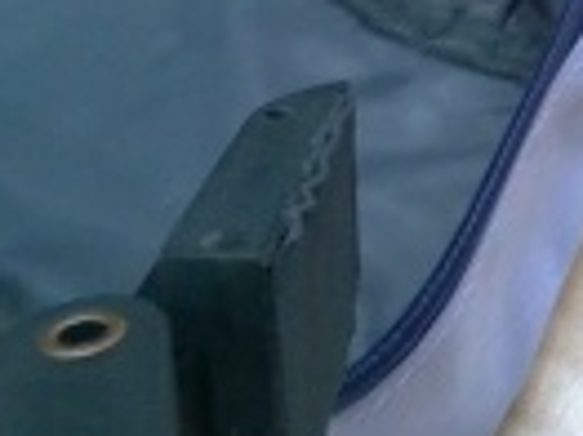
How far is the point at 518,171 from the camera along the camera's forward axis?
0.13 metres

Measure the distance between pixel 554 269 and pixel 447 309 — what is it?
3.9cm

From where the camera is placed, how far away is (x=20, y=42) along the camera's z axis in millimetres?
215

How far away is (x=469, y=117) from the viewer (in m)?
0.17

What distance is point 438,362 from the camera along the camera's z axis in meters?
0.12

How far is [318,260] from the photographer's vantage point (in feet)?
0.28

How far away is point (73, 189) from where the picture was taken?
186mm

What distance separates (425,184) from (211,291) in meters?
0.10

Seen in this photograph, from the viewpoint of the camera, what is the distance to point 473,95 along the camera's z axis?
17.8cm

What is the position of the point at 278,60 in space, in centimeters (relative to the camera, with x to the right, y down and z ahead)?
(-0.2, -3.2, 19.5)

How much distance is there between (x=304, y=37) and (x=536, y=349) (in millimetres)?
81

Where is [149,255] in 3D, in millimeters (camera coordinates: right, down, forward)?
(-23, 6, 172)

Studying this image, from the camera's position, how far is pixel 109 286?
0.17 meters

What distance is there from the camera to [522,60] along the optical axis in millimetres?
179

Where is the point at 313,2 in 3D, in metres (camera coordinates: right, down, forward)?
(0.005, -0.045, 0.202)

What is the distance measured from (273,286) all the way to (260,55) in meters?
0.13
